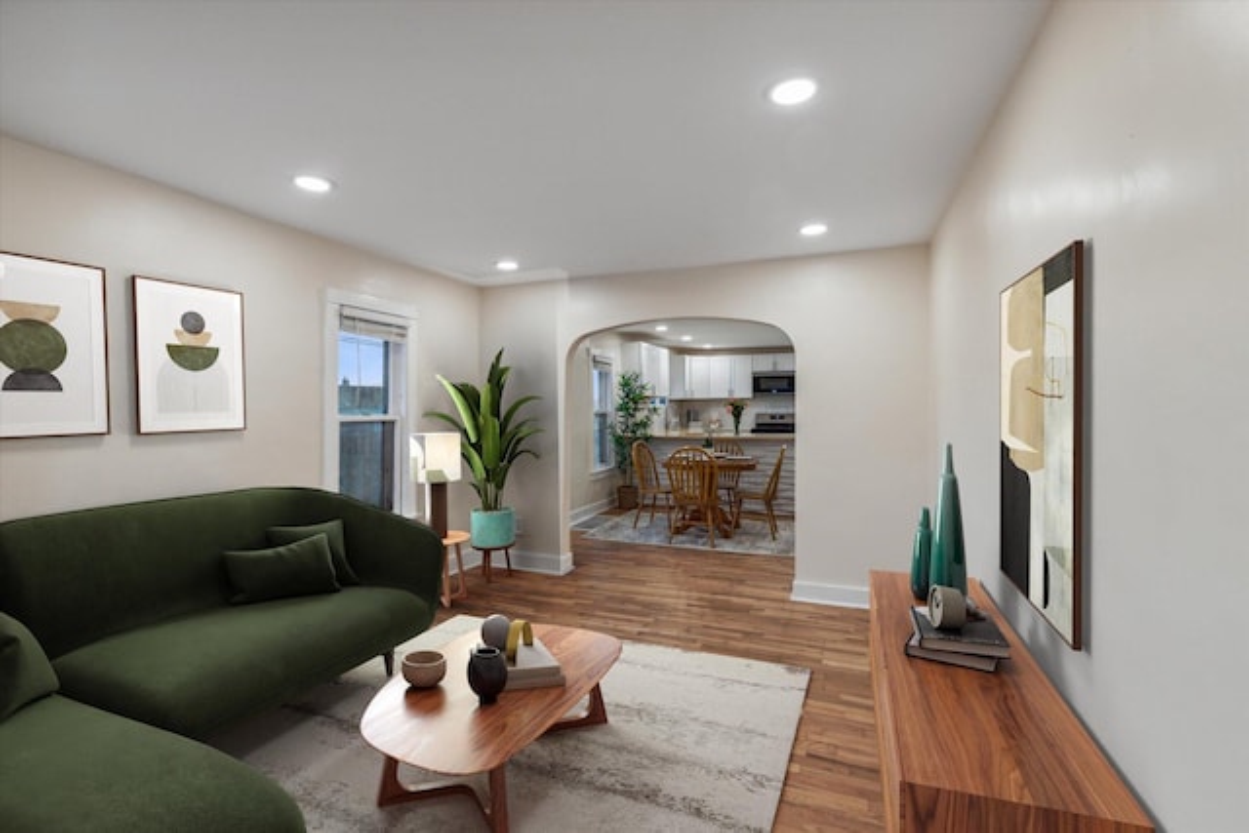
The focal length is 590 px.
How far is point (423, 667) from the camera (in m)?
2.029
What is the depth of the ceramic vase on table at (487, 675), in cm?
192.2
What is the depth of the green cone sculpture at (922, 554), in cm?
207.0
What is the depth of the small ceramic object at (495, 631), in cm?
220.1
